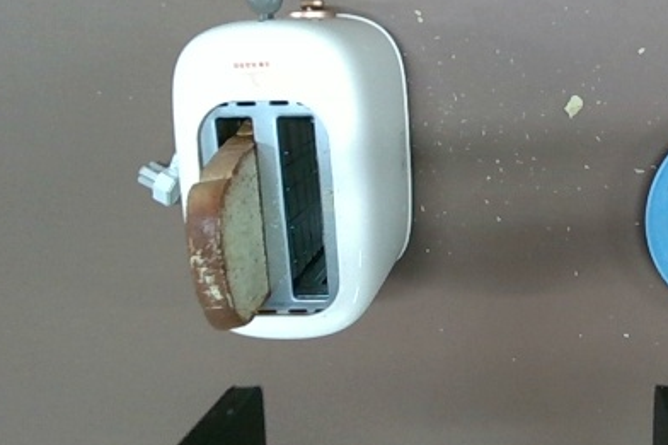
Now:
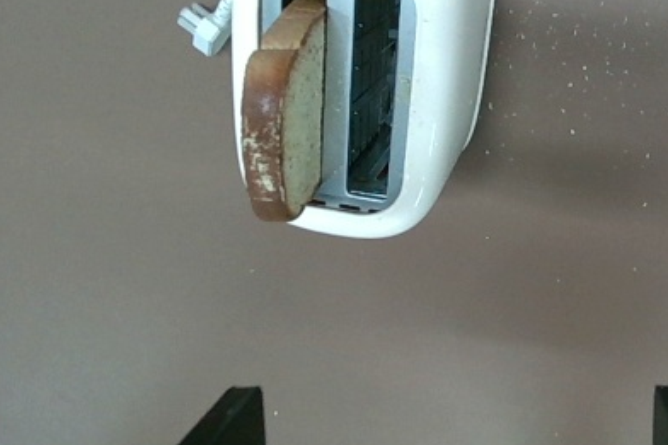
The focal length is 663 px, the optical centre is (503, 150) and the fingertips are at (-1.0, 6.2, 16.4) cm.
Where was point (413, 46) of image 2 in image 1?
[330, 162]
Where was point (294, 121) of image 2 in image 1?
[234, 238]
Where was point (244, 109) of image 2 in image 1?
[189, 233]
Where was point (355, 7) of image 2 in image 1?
[278, 138]
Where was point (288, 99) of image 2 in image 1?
[226, 219]
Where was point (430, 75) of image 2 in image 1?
[348, 183]
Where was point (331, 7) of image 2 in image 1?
[259, 142]
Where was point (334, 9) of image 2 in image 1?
[262, 143]
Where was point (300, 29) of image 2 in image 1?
[232, 162]
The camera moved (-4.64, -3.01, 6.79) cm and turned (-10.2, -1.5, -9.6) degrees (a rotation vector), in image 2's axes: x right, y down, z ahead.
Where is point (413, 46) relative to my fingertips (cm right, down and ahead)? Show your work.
Same point in image 1: (330, 162)
Lens distortion: small
With the camera's turn undone = (330, 162) rotated by (10.2, 1.5, 9.6) degrees = (356, 16)
Disparity in x = 356 - 413 = -57 px
Pixels from centre = 356 - 503 = -147 px
Depth = (focal length × move right - pixels from centre × move ahead) / disparity = (663 × (-4.64) - (-147) × 6.79) / (-57) = (-3076.32 - (-998.13)) / (-57) = -2078.19 / (-57) = 36.5 cm
Right of the camera = (x - centre x) × depth / focal length = (413 - 503) × 36.5 / 663 = -5.0 cm
Down from the camera = (y - centre y) × depth / focal length = (46 - 150) × 36.5 / 663 = -5.7 cm
From the fingertips = (right, down, depth) - fingertips = (-5.0, -5.7, 36.5) - (-1.0, 6.2, 16.4) = (-4.0, -11.9, 20.1) cm
Is that point where the fingertips would close? no
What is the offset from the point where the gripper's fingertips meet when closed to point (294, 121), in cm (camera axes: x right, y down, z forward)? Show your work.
Same point in image 1: (234, 238)
Lens distortion: small
With the camera's turn undone = (234, 238) rotated by (10.2, 1.5, 9.6) degrees = (253, 76)
Disparity in y = 76 - 121 = -45 px
Pixels from centre = 76 - 150 = -74 px
Depth = (focal length × move down - pixels from centre × move ahead) / disparity = (663 × (-3.01) - (-74) × 6.79) / (-45) = (-1995.63 - (-502.46)) / (-45) = -1493.17 / (-45) = 33.2 cm
Right of the camera = (x - centre x) × depth / focal length = (294 - 503) × 33.2 / 663 = -10.5 cm
Down from the camera = (y - centre y) × depth / focal length = (121 - 150) × 33.2 / 663 = -1.5 cm
From the fingertips = (right, down, depth) - fingertips = (-10.5, -1.5, 33.2) - (-1.0, 6.2, 16.4) = (-9.5, -7.7, 16.8) cm
Is that point where the fingertips would close? no
